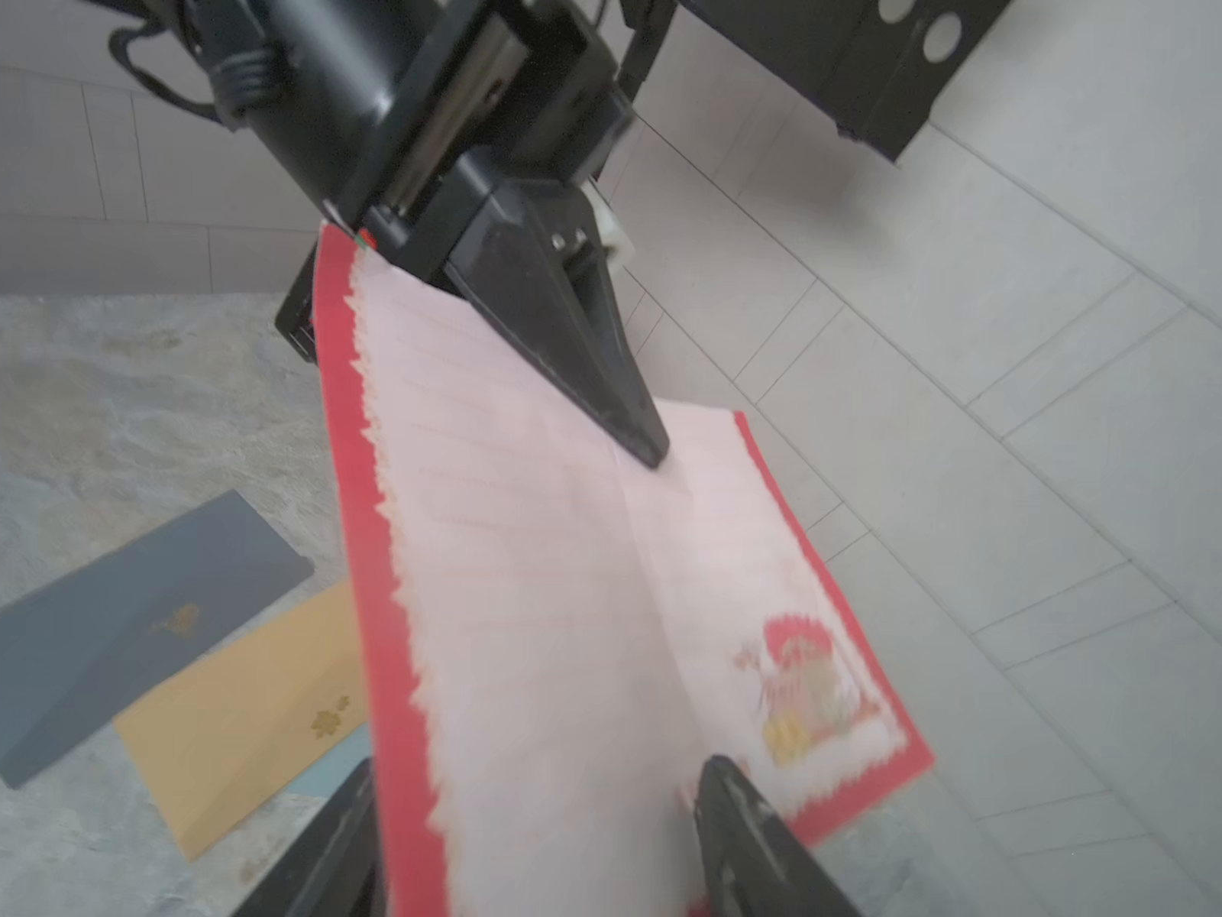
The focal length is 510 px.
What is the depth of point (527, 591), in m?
0.098
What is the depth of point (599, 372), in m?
0.138
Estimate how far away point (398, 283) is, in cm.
12.3
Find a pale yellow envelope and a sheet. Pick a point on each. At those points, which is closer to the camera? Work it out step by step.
Pale yellow envelope: at (245, 717), depth ≈ 38.5 cm
Sheet: at (606, 622), depth ≈ 10.9 cm
Comparison: 10.9 < 38.5
Closer to the camera: sheet
